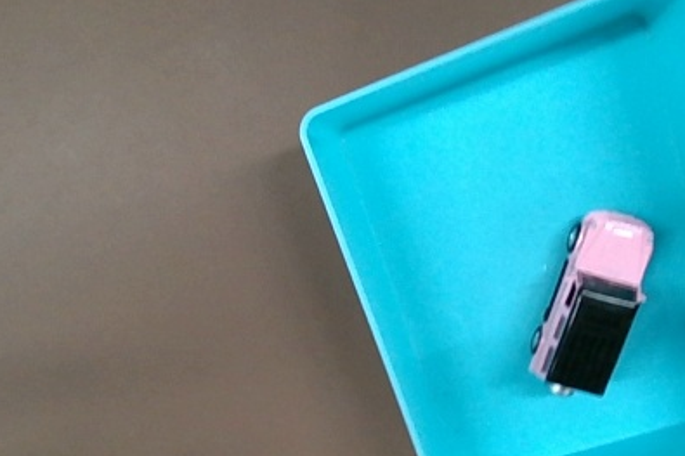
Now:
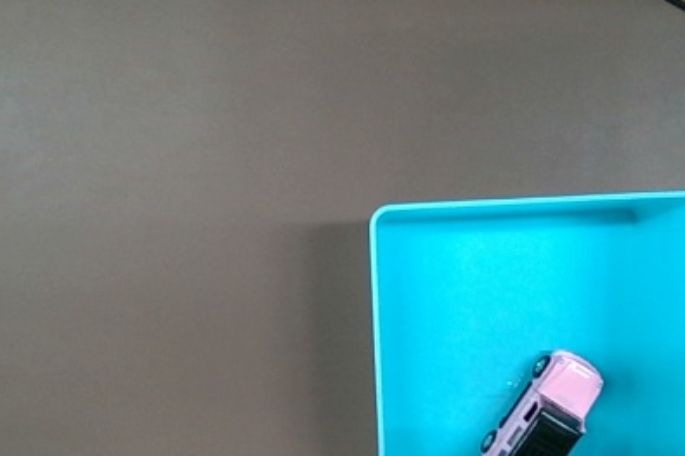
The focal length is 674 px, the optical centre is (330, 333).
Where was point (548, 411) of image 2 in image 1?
[591, 288]
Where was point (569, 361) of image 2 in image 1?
[604, 222]
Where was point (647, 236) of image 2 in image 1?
[663, 39]
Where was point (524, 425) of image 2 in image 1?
[567, 312]
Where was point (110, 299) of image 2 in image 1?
[95, 300]
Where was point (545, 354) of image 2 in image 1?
[576, 221]
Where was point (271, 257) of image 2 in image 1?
[237, 206]
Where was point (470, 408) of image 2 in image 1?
[507, 307]
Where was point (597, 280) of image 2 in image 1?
[617, 113]
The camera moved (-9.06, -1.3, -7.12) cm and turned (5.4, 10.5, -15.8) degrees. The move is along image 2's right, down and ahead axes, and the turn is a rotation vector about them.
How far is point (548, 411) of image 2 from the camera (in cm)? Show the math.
Match in image 1: (591, 288)
Lens distortion: small
With the camera's turn undone = (591, 288) rotated by (-5.4, -10.5, 15.8) degrees = (453, 404)
Shift in x = 453 - 548 = -95 px
Pixels from centre = 453 - 330 = 123 px
Depth = (focal length · move right - pixels from centre · move ahead) / shift = (674 · (-9.06) - 123 · (-7.12)) / (-95) = (-6106.44 - (-875.76)) / (-95) = -5230.68 / (-95) = 55.1 cm
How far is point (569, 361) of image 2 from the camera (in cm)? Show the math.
Match in image 1: (604, 222)
Lens distortion: small
With the camera's turn undone = (604, 222) rotated by (-5.4, -10.5, 15.8) degrees = (479, 348)
Shift in x = 479 - 569 = -90 px
Pixels from centre = 479 - 330 = 149 px
Depth = (focal length · move right - pixels from centre · move ahead) / shift = (674 · (-9.06) - 149 · (-7.12)) / (-90) = (-6106.44 - (-1060.88)) / (-90) = -5045.56 / (-90) = 56.1 cm
